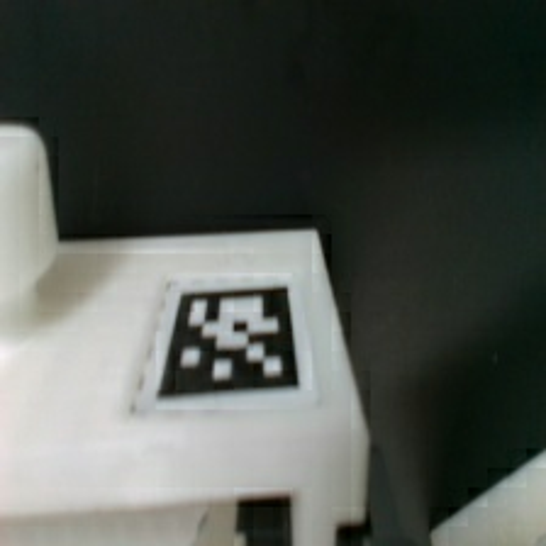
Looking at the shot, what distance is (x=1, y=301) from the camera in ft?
0.214

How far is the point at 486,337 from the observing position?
10.1 centimetres

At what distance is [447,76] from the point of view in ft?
0.279

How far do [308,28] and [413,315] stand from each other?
0.048 meters

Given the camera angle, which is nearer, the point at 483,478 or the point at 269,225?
the point at 269,225

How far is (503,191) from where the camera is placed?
0.092 metres

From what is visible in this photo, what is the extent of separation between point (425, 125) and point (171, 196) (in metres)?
0.058

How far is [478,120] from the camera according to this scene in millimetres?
88

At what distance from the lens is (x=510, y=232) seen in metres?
0.095

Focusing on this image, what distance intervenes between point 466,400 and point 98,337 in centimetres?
9.3

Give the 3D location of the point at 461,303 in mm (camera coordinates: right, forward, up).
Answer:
(47, 99, -5)

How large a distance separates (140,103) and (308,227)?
0.040 m

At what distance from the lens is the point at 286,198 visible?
0.089 metres

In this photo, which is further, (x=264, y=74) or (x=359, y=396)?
(x=359, y=396)

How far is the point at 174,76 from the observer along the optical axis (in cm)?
8.2

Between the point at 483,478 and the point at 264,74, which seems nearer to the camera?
the point at 264,74

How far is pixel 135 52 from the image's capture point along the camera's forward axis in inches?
3.15

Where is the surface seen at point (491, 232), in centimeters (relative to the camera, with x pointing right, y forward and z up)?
(5.2, 9.4, 0.5)

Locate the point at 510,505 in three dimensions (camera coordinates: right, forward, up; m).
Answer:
(0.067, 0.111, -0.038)
